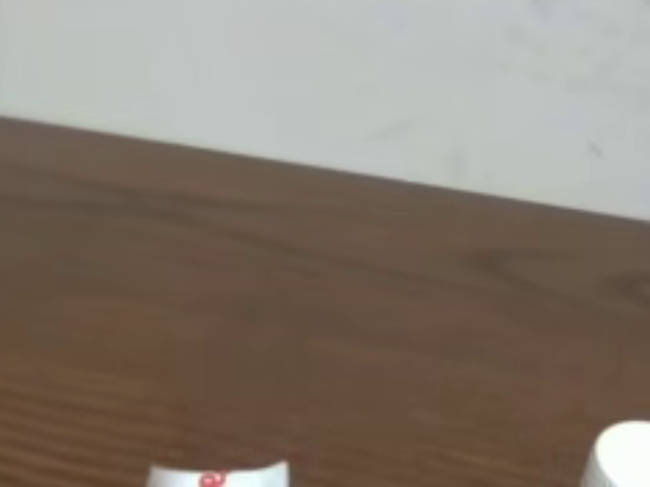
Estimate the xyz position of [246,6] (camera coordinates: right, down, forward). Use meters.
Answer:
(-0.051, -0.159, 0.632)

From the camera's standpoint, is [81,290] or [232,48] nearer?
[81,290]

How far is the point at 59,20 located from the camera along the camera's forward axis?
26.58 inches

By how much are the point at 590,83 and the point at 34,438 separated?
40.5 cm

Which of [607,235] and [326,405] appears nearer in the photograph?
[326,405]

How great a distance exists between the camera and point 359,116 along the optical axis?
63.9 centimetres

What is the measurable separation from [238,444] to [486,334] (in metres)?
0.16

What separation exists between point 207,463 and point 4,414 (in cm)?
9.3

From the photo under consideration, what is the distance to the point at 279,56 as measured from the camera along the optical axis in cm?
63.8

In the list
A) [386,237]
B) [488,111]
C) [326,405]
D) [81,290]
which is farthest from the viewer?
[488,111]

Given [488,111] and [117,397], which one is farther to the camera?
[488,111]

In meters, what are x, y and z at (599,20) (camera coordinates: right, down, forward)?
(0.175, -0.141, 0.568)

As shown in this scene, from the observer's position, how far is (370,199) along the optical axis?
24.42 inches

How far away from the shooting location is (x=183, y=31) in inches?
25.61

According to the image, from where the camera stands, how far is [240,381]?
1.382 ft

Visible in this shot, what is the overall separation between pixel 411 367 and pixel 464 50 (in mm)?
254

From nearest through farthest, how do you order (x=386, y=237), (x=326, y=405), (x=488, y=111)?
(x=326, y=405), (x=386, y=237), (x=488, y=111)

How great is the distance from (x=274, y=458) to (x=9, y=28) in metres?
0.45

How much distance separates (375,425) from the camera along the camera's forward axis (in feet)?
1.29

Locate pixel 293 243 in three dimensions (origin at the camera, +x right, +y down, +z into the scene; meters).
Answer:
(-0.018, 0.001, 0.553)

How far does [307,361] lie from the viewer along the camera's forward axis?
0.44 meters

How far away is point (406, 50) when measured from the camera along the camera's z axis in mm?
611

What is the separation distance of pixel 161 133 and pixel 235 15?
0.358 feet
